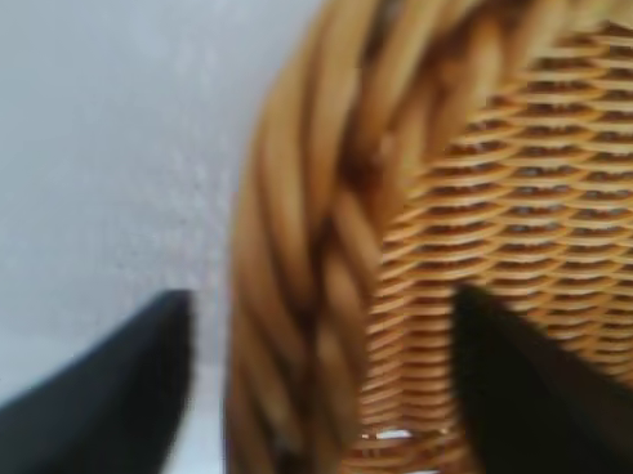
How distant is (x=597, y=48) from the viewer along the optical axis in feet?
0.500

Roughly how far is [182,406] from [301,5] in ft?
0.280

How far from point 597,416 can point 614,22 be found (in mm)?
109

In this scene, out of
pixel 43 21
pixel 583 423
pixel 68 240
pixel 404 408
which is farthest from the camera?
pixel 404 408

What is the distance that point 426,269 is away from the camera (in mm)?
172

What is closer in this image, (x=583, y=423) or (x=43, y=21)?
(x=583, y=423)

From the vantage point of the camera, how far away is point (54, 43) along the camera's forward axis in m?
0.133

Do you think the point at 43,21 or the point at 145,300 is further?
the point at 145,300

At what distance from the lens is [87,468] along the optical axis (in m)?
0.074

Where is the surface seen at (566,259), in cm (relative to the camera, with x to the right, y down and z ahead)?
(6.8, 0.6, 18.2)

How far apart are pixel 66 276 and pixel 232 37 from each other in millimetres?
69

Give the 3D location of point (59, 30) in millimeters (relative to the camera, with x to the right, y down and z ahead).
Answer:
(-51, -41, 132)

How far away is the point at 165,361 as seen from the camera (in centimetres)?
10.6

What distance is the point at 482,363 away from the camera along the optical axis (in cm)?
10.6

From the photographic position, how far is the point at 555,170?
0.167m

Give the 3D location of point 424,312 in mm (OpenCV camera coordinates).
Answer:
(29, 20, 177)

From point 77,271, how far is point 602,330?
14.8 centimetres

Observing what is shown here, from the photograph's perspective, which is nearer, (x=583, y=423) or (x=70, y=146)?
(x=583, y=423)

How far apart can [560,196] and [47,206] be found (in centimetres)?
12.5

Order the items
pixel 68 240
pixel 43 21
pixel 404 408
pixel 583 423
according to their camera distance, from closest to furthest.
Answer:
pixel 583 423, pixel 43 21, pixel 68 240, pixel 404 408

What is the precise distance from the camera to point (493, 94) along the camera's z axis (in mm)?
150

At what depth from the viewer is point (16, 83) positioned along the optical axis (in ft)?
0.443

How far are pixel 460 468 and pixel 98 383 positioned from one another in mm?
136
